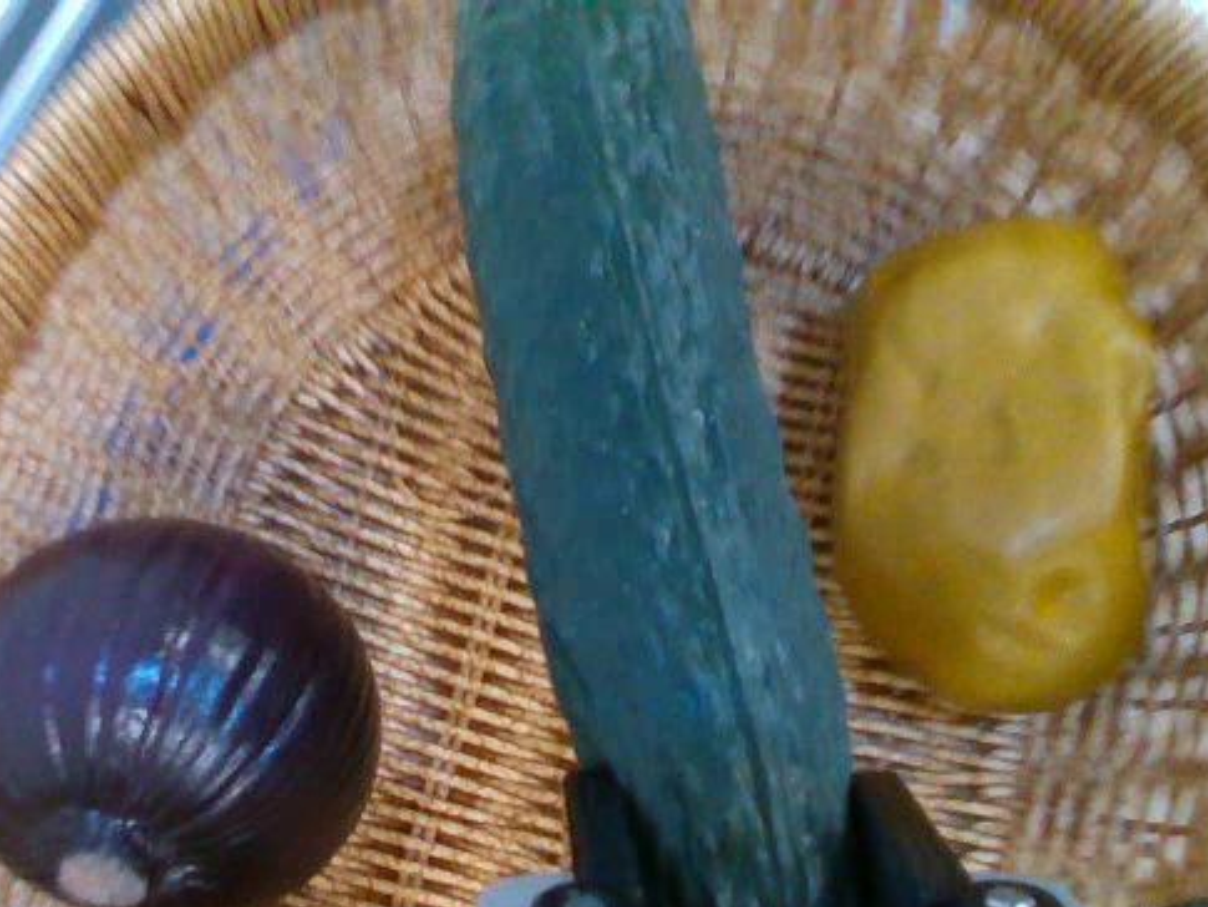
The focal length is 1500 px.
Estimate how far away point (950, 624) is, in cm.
26.7
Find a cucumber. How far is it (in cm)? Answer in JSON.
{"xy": [658, 499], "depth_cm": 16.8}
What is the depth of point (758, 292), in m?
0.33
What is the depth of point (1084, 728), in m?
0.29
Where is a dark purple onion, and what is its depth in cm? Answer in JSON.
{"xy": [163, 718], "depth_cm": 25.2}
